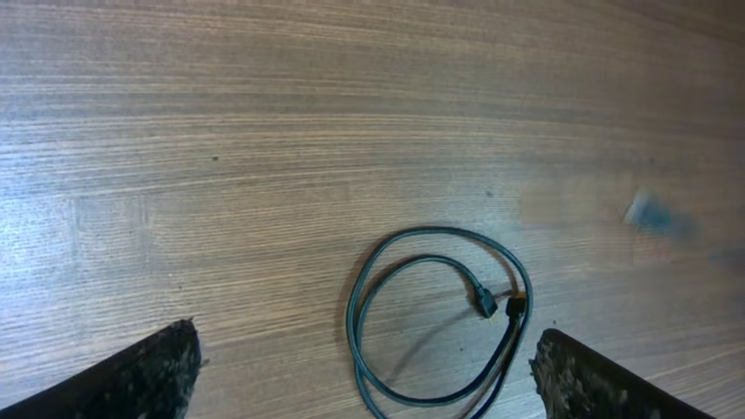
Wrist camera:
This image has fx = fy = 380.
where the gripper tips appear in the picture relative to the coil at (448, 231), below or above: below
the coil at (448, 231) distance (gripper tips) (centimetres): 22
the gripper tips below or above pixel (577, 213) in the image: below
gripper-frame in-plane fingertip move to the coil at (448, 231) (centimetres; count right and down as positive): [6, 8]
